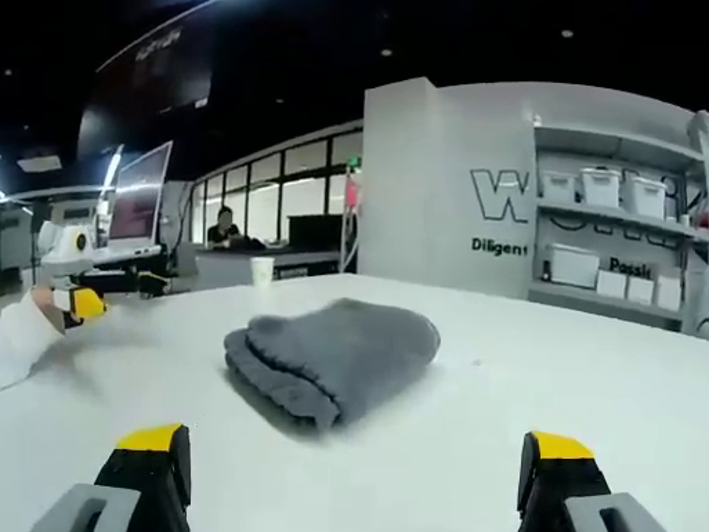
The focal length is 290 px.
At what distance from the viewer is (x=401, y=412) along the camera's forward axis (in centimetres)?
23.7

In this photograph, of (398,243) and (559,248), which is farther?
(398,243)

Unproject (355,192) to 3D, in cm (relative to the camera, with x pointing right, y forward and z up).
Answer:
(1.7, 282.3, 72.3)

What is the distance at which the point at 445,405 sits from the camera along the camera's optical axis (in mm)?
249

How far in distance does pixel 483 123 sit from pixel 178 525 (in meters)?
2.985

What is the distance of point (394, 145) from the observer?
2762 millimetres

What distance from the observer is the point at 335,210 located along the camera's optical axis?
404.4 centimetres

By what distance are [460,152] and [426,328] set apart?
8.596ft

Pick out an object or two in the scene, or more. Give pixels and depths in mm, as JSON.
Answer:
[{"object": "towel", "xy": [331, 347], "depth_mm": 265}]

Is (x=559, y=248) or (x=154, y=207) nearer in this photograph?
(x=154, y=207)

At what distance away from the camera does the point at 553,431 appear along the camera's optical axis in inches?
7.31

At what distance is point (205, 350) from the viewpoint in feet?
1.141

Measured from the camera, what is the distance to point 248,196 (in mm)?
5208

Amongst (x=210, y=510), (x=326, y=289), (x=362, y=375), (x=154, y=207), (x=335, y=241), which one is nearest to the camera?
(x=210, y=510)

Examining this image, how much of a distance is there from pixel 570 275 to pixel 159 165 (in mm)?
2313

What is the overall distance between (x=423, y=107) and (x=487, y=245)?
4.869 ft

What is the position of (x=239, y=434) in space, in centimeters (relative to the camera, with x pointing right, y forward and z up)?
(-9.0, 18.7, -12.9)

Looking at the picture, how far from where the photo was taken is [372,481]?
15.0cm
